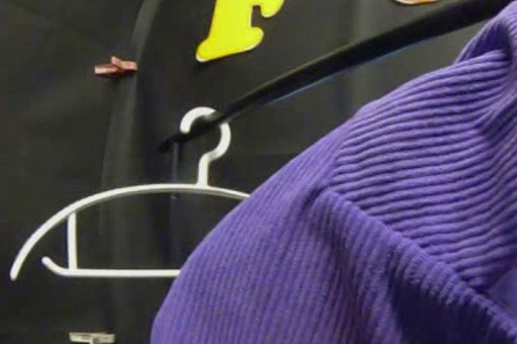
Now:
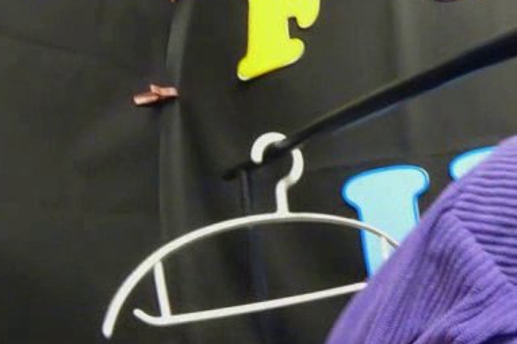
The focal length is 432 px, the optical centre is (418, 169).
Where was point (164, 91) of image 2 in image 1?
[124, 64]
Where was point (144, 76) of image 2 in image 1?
[108, 48]
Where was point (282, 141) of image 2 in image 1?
[211, 115]
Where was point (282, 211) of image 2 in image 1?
[200, 184]
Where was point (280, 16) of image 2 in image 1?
[246, 4]
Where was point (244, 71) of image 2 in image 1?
[202, 53]
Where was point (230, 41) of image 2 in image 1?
[195, 23]
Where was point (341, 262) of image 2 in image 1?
hidden
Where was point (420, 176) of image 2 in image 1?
hidden
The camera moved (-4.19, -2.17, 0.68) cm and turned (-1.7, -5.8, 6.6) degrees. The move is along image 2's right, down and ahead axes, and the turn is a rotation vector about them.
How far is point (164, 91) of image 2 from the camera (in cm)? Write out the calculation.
Same point in image 1: (124, 64)
Lens distortion: too large to triangulate
Estimated depth ≈ 96.4 cm
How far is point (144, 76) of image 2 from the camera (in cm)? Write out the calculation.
Same point in image 1: (108, 48)
Lens distortion: too large to triangulate
Estimated depth ≈ 94.7 cm
